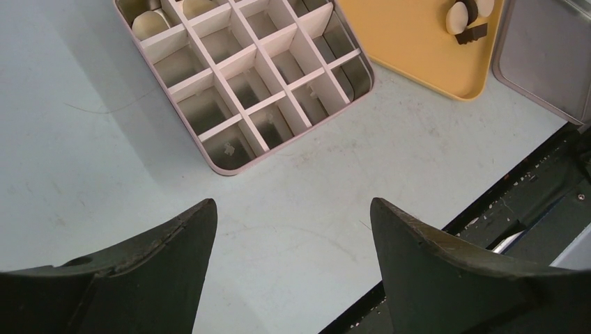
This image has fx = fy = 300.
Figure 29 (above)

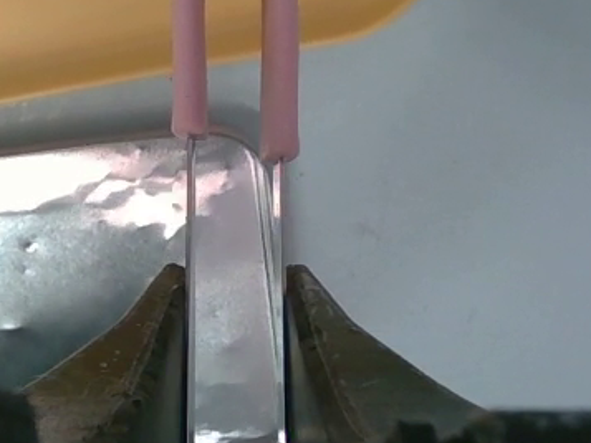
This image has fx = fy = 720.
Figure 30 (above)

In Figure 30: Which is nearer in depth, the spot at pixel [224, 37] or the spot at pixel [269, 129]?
spot at pixel [269, 129]
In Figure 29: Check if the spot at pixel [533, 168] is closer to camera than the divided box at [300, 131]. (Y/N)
N
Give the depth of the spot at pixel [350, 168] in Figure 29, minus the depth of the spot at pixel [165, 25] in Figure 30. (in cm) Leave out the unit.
11.9
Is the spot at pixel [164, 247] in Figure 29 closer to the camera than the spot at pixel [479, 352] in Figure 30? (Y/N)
Y
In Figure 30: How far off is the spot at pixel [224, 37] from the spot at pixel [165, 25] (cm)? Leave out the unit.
1.9
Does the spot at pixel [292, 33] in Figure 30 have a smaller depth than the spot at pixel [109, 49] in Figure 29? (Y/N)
Y
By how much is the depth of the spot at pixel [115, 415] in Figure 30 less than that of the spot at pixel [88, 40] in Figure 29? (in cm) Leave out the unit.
20.8
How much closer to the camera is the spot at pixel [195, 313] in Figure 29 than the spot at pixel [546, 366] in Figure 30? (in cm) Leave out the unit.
21.7
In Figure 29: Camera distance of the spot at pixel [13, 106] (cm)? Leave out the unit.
26.3
